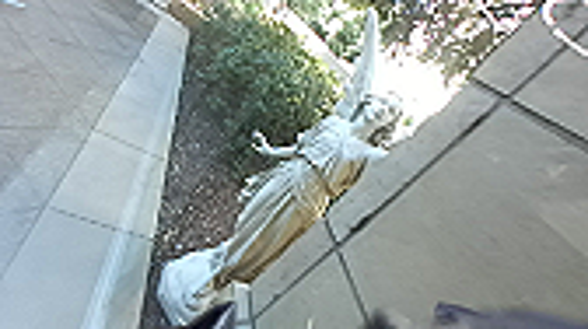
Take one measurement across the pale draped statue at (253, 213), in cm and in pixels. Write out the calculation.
Actual span ≈ 116.7 cm
Edge pixels: (165, 307), (372, 88)
Span in the image = √((372 - 165)² + (307 - 88)²) = 301 px
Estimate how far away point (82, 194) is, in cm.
147.4
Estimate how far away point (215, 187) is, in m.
2.075
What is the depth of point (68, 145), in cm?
165.1
